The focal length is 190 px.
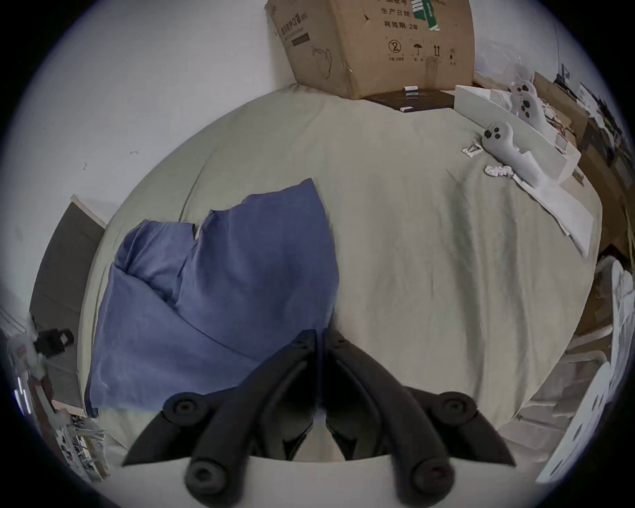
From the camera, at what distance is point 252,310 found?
152 mm

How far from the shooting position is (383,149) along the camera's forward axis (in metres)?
0.22

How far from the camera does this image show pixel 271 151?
0.29m

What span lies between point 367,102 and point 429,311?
44.2cm

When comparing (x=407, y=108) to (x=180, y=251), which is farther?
(x=407, y=108)

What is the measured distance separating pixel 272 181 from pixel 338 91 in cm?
40.8

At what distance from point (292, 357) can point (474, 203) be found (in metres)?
0.22

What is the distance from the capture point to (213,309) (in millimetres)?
159

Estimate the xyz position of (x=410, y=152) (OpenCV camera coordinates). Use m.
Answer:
(0.126, -0.137, 0.209)

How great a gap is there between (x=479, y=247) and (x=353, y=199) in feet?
0.44

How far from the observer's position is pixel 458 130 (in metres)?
0.22

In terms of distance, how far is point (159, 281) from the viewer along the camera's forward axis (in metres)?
0.21

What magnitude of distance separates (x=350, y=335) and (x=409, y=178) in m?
0.18

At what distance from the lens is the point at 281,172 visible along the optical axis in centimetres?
24.8

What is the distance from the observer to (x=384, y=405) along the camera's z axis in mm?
46

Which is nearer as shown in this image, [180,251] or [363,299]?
[363,299]

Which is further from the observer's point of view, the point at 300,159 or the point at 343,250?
the point at 300,159

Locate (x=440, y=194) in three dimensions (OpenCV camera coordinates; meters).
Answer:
(0.131, -0.064, 0.166)

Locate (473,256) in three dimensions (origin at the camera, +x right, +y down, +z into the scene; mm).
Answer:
(137, 2, 128)

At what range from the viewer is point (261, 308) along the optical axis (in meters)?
0.15

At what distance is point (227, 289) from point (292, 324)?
0.08 m

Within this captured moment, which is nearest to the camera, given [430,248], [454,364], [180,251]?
[454,364]

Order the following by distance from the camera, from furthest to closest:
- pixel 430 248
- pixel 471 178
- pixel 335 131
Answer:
pixel 335 131 → pixel 471 178 → pixel 430 248
